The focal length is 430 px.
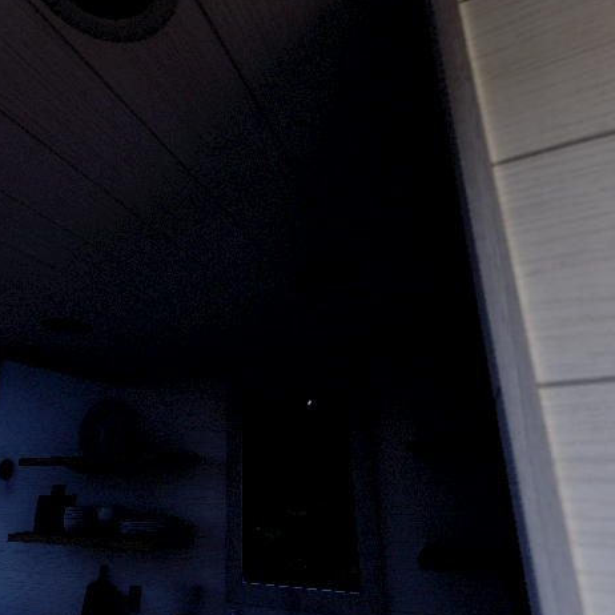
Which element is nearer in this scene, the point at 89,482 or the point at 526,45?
the point at 526,45

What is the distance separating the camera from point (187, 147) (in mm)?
909

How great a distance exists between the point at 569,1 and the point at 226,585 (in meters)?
2.46

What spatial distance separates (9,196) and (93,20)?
1.82 feet

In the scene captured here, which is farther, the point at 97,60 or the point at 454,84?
the point at 97,60

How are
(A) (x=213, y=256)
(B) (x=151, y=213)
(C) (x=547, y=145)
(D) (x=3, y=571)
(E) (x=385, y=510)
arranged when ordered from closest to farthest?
(C) (x=547, y=145) → (B) (x=151, y=213) → (A) (x=213, y=256) → (E) (x=385, y=510) → (D) (x=3, y=571)

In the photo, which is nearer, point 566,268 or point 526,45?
point 566,268

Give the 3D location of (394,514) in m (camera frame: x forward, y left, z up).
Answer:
(1.97, -0.40, -0.98)

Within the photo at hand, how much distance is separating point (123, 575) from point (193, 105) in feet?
8.56

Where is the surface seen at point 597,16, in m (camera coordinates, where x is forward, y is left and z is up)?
(0.47, -0.27, 0.28)

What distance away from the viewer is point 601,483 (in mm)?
337

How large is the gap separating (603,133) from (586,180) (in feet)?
0.16

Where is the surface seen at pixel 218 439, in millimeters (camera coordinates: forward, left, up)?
(2388, 528, -781)

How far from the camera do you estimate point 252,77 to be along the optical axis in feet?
2.55

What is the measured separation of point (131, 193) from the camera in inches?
40.5

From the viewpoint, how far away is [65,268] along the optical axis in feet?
4.40

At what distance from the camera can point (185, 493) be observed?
2.34m

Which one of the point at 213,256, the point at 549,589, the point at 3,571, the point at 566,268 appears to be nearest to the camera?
the point at 549,589

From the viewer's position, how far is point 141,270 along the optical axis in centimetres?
140

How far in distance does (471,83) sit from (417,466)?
186cm

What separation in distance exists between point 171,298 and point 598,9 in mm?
1431

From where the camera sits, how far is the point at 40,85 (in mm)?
743

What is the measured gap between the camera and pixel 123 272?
1.39 m
